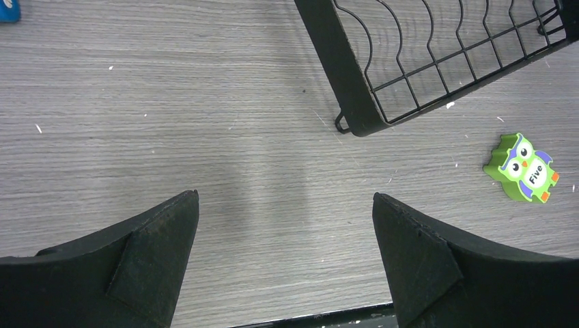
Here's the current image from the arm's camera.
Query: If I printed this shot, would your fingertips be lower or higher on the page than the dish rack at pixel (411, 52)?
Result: lower
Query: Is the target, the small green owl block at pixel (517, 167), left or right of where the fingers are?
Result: right
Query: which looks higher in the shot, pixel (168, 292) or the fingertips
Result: the fingertips
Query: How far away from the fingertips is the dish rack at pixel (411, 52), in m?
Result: ~0.232 m
